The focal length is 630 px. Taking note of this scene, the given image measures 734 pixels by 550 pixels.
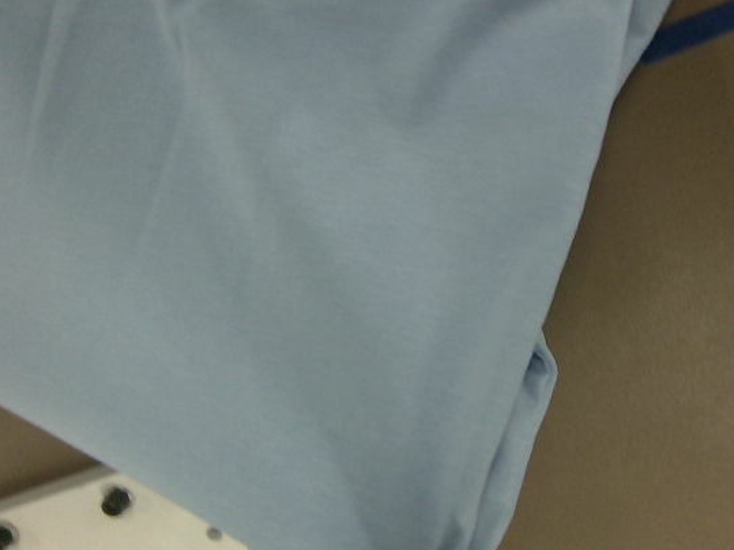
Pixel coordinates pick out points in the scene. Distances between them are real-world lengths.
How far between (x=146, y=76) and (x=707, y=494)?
22.6 cm

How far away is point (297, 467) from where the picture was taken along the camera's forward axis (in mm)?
194

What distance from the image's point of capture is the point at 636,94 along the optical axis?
6.81 inches

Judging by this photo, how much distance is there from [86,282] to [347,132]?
99 millimetres

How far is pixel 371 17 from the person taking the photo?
0.17m

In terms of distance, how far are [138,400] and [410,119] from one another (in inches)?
4.91

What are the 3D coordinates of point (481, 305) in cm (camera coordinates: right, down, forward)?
(3.3, 0.9, 18.0)

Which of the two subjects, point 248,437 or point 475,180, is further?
point 248,437

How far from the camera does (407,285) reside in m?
0.18

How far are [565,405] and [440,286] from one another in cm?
5.9

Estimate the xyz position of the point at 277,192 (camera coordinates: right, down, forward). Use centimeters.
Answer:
(-2.6, -2.4, 18.6)

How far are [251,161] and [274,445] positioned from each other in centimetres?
8.7

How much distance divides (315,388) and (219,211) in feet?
0.20

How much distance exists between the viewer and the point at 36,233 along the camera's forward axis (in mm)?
208

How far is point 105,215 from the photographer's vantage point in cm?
20.4

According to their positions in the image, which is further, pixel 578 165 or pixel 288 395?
pixel 288 395

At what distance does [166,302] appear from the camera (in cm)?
20.3

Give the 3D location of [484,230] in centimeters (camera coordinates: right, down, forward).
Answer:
(3.3, -1.3, 17.8)

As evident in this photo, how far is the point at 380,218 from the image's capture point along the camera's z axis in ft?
0.59

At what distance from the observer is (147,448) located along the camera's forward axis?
0.683ft
